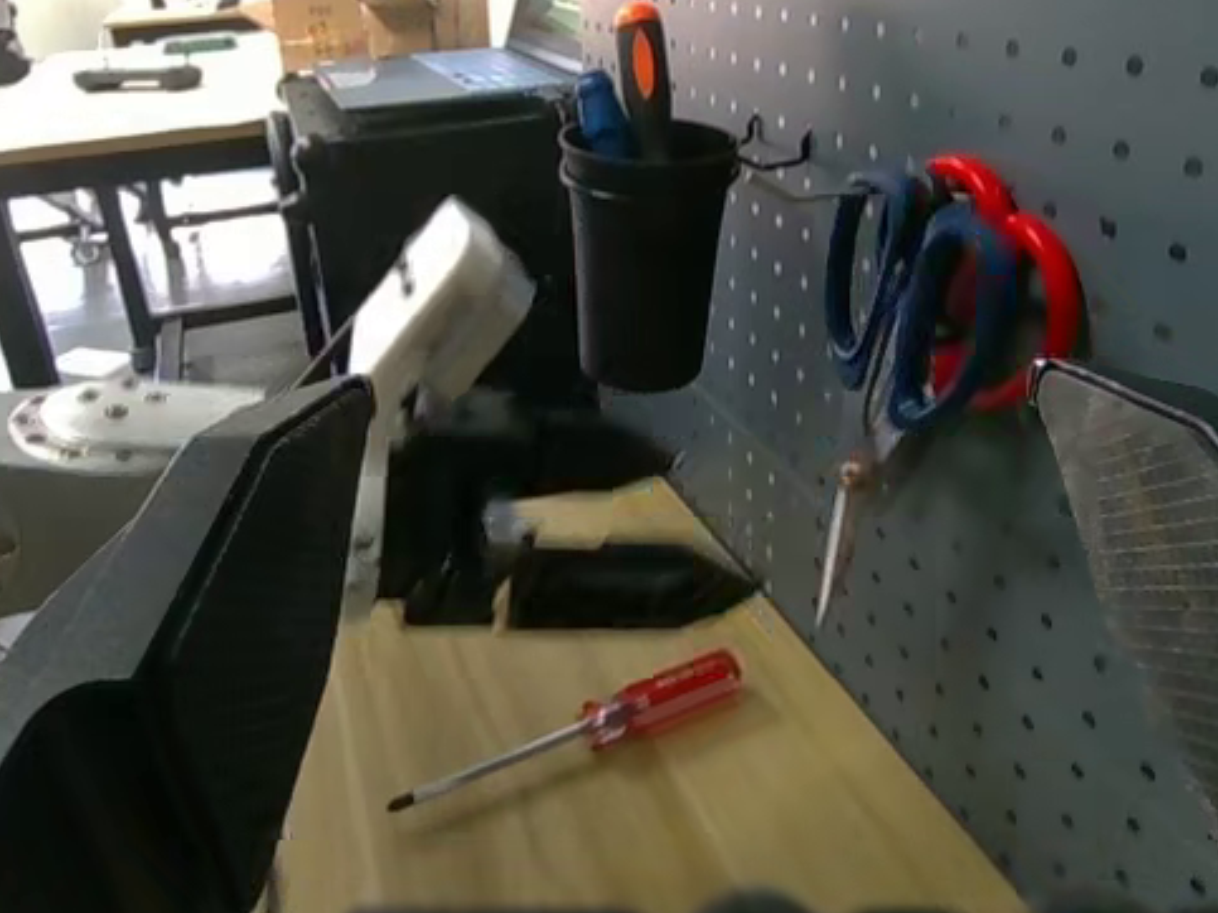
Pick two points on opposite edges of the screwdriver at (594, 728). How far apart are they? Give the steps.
True size ≈ 17.7 cm
Edge pixels: (390, 811), (740, 670)
Apparent size = √((740 − 390)² + (811 − 670)²) = 377 px
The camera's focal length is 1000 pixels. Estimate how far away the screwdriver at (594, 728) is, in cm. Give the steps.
Depth = focal length × true size ÷ apparent size = 1000 × 17.7 ÷ 377 = 46.9 cm
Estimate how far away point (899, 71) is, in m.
0.367
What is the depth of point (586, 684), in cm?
50.2
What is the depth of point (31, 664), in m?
0.063
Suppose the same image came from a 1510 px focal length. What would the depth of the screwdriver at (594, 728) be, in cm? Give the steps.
Depth = focal length × true size ÷ apparent size = 1510 × 17.7 ÷ 377 = 70.9 cm
